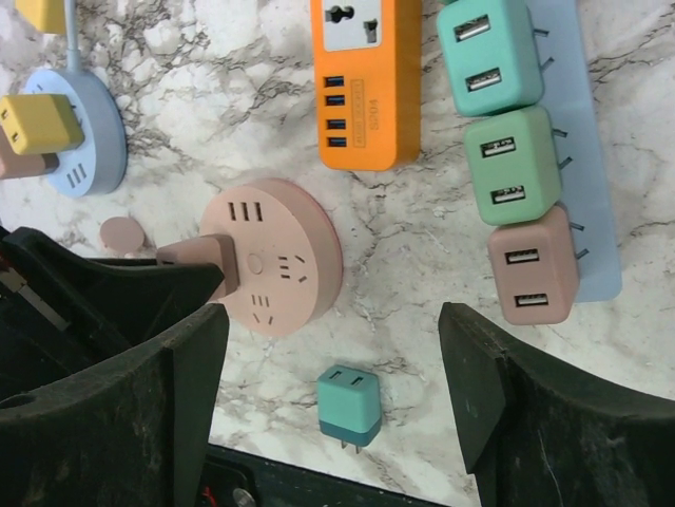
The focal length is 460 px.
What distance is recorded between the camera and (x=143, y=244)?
0.426 metres

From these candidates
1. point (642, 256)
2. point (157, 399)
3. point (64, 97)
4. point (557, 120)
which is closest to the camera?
point (157, 399)

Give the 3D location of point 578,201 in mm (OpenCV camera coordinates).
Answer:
(105, -23, 195)

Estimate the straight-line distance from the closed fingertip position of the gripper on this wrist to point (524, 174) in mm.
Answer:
84

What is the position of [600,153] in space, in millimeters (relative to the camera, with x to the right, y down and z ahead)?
(111, -42, 188)

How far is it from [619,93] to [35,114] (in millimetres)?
389

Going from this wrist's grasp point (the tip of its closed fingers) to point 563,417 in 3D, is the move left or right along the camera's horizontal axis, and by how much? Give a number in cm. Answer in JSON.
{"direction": "right", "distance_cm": 3.4}

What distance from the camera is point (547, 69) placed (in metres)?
0.187

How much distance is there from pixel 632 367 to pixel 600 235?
0.084 meters

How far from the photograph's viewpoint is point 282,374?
0.380 metres

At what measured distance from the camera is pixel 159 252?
296mm

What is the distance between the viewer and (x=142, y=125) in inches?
15.03

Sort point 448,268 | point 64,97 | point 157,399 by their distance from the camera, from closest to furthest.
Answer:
point 157,399 → point 448,268 → point 64,97

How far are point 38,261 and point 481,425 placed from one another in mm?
191

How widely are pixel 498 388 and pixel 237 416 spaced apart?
38.3 centimetres

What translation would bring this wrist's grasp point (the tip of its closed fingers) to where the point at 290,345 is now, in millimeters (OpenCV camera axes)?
(-36, 54, 215)

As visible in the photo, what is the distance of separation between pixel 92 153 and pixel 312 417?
0.282 m

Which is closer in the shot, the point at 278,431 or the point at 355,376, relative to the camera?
the point at 355,376

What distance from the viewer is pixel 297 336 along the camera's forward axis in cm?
35.6

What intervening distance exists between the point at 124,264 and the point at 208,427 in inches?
7.36

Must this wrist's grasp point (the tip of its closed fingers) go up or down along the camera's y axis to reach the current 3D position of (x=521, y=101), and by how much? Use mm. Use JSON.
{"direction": "up", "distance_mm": 74}

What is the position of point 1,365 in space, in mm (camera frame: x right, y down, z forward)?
(-144, 48, 200)

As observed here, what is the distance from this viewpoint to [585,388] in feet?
0.252

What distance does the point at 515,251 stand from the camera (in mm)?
174

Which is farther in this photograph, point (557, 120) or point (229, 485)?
point (229, 485)

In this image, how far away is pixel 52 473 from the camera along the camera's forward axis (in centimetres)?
6.2

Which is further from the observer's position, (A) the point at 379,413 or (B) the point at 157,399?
(A) the point at 379,413
